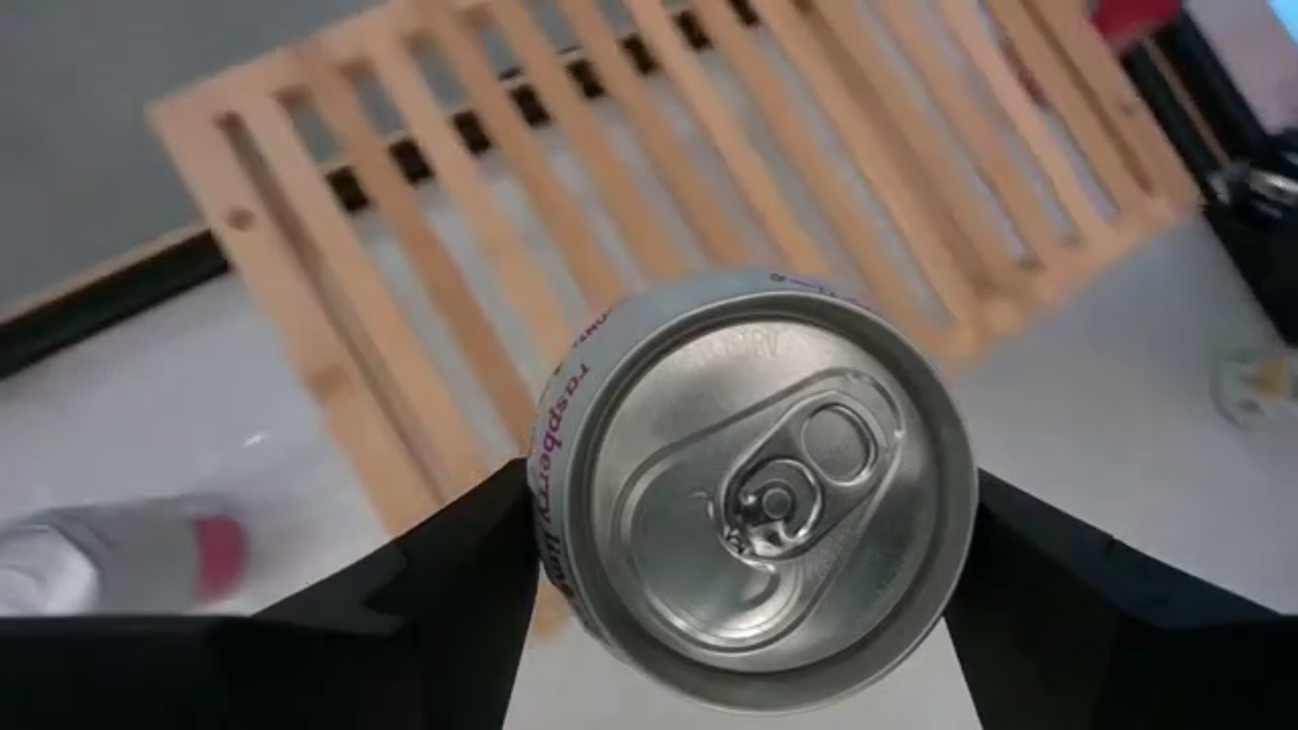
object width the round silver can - 0.06 m
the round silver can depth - 0.08 m
